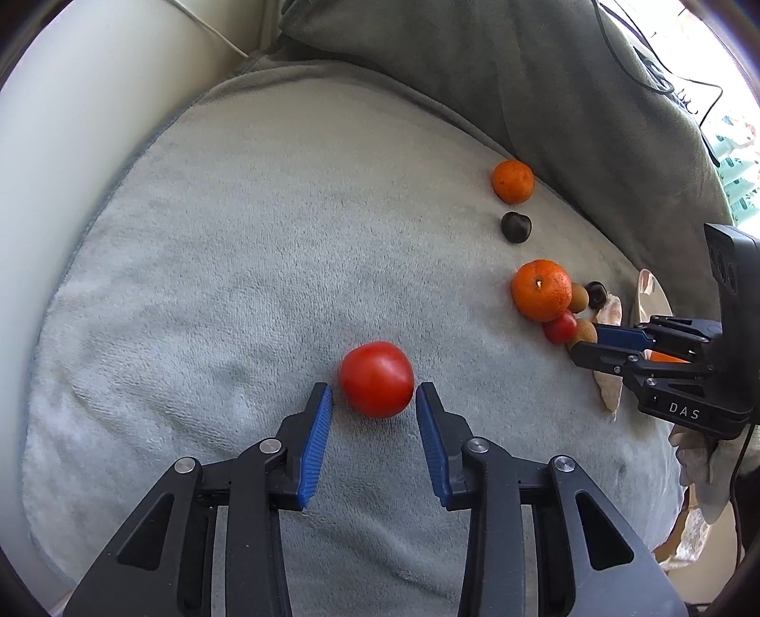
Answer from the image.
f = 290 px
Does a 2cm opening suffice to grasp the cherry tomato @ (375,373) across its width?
No
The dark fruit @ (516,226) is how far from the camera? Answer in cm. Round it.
19cm
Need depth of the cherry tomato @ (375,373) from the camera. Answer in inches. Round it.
5in
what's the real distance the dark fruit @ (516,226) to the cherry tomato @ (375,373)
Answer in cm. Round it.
16cm
